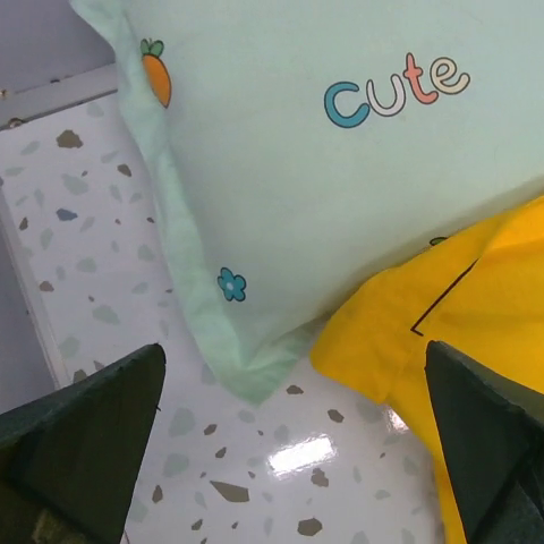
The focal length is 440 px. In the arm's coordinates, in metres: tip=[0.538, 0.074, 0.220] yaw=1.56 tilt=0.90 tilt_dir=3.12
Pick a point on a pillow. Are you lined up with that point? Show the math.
Pillow: pixel (316, 136)
Where the gripper would land if lowered vertically: (301, 324)
Error right in the image ≈ 0.009 m
Error up in the image ≈ 0.111 m
Image right, in the arm's axes = (cos(yaw), sin(yaw)) = (cos(1.56), sin(1.56)) = (0.011, 1.000)
Image up, in the arm's axes = (-sin(yaw), cos(yaw)) = (-1.000, 0.011)
Move = error right * image right + error up * image up = 0.009 * (0.011, 1.000) + 0.111 * (-1.000, 0.011) = (-0.111, 0.010) m
Target = tip + move = (0.538, 0.074) + (-0.111, 0.010) = (0.427, 0.084) m
Distance to move = sqrt((-0.111)^2 + 0.010^2) = 0.111 m
Lined up (within 0.02 m)? 0.111 >= 0.02, so no
